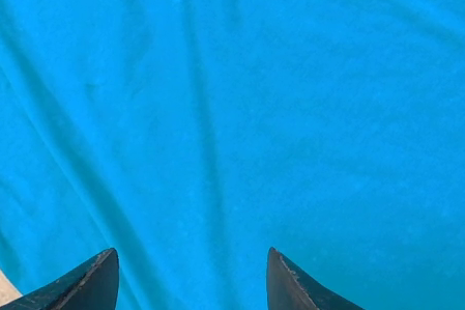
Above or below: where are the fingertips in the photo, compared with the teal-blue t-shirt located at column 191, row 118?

Below.

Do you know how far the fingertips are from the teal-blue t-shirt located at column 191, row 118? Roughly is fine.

Approximately 13 centimetres.

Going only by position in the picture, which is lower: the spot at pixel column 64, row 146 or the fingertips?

The fingertips.

